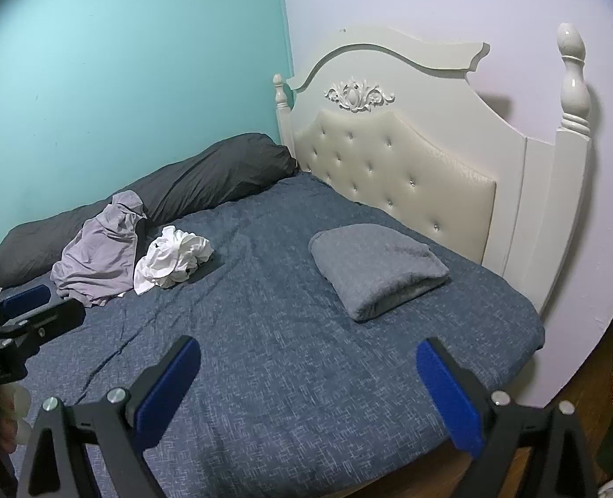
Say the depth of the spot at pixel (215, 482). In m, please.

About 0.256 meters

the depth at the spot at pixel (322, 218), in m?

About 0.926 meters

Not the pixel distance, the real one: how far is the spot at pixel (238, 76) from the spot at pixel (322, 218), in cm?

About 94.5 centimeters

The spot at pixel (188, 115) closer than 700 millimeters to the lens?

Nope

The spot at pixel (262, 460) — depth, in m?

About 0.290 meters

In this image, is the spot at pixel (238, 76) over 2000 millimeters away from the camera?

Nope

